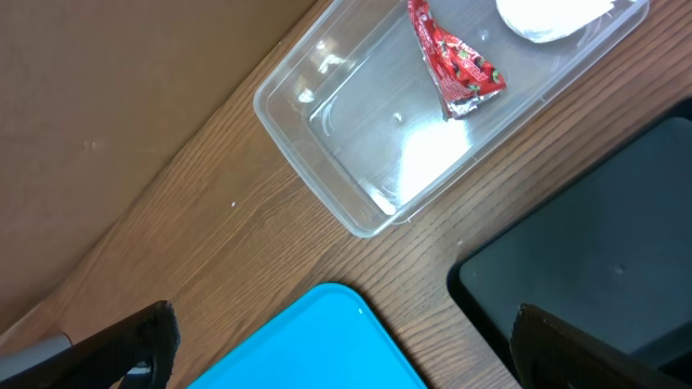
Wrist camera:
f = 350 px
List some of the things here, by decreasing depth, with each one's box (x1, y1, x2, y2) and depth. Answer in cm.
1. blue tray: [190, 283, 425, 389], 42.6 cm
2. clear plastic container: [254, 0, 649, 238], 41.7 cm
3. red candy wrapper: [408, 0, 506, 119], 35.1 cm
4. black tray: [448, 98, 692, 376], 31.1 cm

